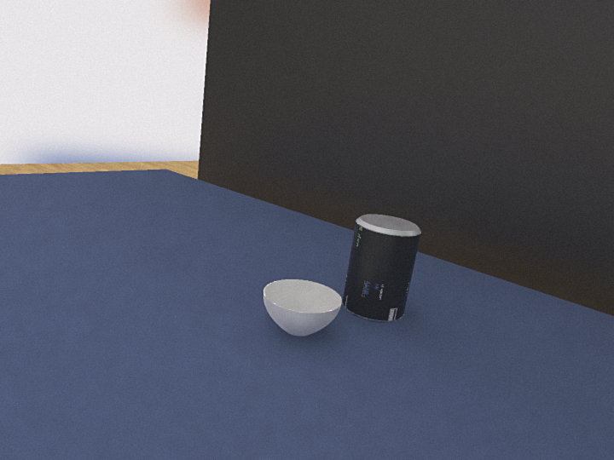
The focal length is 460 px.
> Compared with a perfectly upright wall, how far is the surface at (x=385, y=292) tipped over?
0°
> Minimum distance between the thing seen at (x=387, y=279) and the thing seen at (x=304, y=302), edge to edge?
3.6 centimetres
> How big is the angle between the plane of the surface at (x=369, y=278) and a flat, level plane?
90°
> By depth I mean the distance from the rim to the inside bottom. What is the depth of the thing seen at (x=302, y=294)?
3.1 centimetres
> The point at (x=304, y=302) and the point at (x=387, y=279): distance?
9.4 centimetres
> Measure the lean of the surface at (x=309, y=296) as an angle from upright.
27°
